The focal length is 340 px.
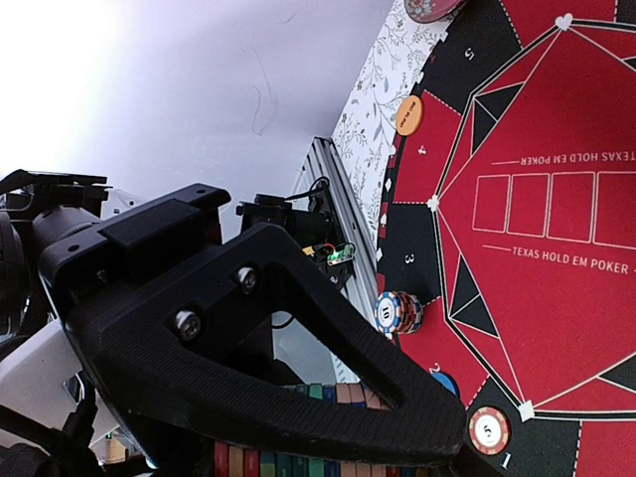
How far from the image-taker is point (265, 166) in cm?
68.3

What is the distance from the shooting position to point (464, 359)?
25.4 centimetres

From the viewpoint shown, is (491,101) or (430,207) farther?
(430,207)

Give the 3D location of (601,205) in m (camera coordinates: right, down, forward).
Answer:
(0.174, -0.019, 0.159)

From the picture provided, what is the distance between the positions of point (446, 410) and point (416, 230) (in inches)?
11.36

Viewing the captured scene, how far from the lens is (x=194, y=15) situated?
427mm

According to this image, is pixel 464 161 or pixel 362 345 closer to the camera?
pixel 362 345

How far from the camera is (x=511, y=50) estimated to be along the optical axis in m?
0.23

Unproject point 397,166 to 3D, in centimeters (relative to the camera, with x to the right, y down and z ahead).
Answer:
(8.9, -8.1, 38.2)

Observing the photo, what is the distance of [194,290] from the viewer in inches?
2.98

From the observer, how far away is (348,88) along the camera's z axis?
1.903 ft

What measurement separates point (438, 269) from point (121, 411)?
28.3 cm

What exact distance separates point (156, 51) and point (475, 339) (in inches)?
23.20

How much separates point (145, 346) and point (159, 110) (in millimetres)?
593

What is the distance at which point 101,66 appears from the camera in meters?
0.44

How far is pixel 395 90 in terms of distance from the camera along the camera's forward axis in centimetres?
39.9

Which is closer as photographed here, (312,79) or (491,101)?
(491,101)

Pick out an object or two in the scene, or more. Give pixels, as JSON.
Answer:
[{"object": "small red patterned dish", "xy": [432, 8]}]
